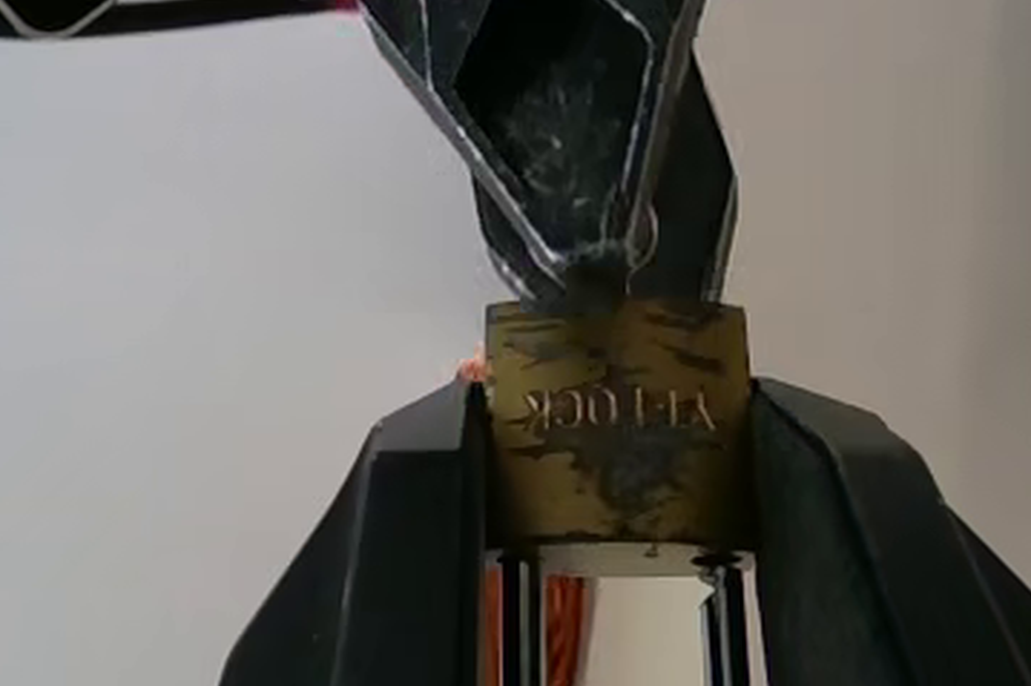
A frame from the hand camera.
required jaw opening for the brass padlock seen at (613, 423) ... 21 mm.
